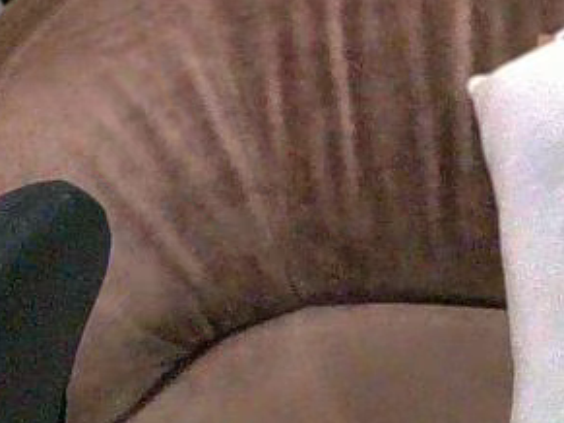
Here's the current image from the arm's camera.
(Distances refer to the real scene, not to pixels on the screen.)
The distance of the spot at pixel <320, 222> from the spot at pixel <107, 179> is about 7 inches.
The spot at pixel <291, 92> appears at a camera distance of 25 inches.
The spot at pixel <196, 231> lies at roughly 26 inches from the camera.
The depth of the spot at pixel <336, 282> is 28 inches.
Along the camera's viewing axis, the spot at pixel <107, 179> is 24 inches out.
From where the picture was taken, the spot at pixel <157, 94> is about 25 inches away.
